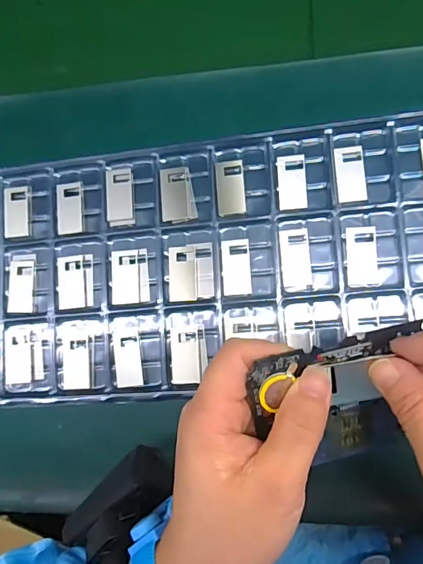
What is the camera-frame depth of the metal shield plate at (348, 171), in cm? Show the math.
Edge pixels: (347, 146), (353, 202)
True size parallel to the image plane ≈ 4.4 cm
Size in pixels = sqrt((353 - 347)^2 + (202 - 146)^2) = 56 px
Focal length ≈ 430 px
Depth = focal length * true size / size in pixels = 430 * 4.4 / 56 = 33.8 cm
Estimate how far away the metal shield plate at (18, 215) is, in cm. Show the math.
Edge pixels: (17, 186), (17, 237)
True size parallel to the image plane ≈ 4.4 cm
Size in pixels = 237 - 186 = 51 px
Depth = focal length * true size / size in pixels = 430 * 4.4 / 51 = 37.1 cm
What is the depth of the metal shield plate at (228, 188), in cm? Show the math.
Edge pixels: (228, 161), (232, 215)
True size parallel to the image plane ≈ 4.4 cm
Size in pixels = sqrt((232 - 228)^2 + (215 - 161)^2) = 54 px
Depth = focal length * true size / size in pixels = 430 * 4.4 / 54 = 35.0 cm
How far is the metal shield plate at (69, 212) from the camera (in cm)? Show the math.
Edge pixels: (69, 183), (70, 234)
True size parallel to the image plane ≈ 4.3 cm
Size in pixels = sqrt((70 - 69)^2 + (234 - 183)^2) = 51 px
Depth = focal length * true size / size in pixels = 430 * 4.3 / 51 = 36.3 cm
